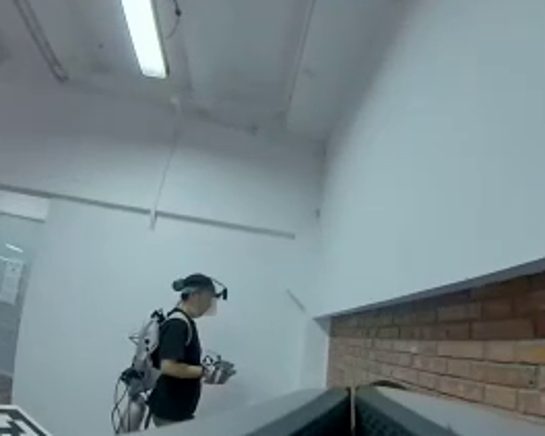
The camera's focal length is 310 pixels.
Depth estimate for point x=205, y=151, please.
293.6 centimetres

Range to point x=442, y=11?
92.7 centimetres

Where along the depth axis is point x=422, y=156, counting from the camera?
95.3 centimetres

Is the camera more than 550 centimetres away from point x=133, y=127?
No

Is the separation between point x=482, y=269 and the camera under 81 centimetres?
Yes

